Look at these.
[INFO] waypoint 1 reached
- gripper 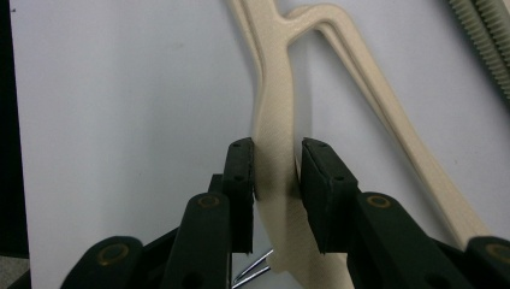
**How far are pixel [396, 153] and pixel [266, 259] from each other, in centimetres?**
7.3

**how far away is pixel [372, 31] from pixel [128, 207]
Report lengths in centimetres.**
13.1

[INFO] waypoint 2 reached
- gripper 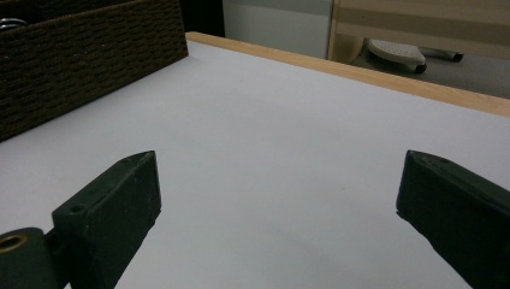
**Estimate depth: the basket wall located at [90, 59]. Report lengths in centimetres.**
39.4

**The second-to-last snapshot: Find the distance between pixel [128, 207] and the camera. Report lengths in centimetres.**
11.7

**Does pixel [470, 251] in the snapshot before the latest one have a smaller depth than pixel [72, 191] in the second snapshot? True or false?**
True.

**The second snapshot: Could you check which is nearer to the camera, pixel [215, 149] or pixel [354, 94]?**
pixel [215, 149]

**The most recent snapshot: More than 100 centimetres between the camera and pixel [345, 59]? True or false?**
True.

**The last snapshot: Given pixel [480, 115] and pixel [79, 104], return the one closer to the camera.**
pixel [480, 115]

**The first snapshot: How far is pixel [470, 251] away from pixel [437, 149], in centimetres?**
7.1

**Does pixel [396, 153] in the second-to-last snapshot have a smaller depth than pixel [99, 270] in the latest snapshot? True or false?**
False.

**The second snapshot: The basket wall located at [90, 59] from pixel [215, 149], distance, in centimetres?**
25.7

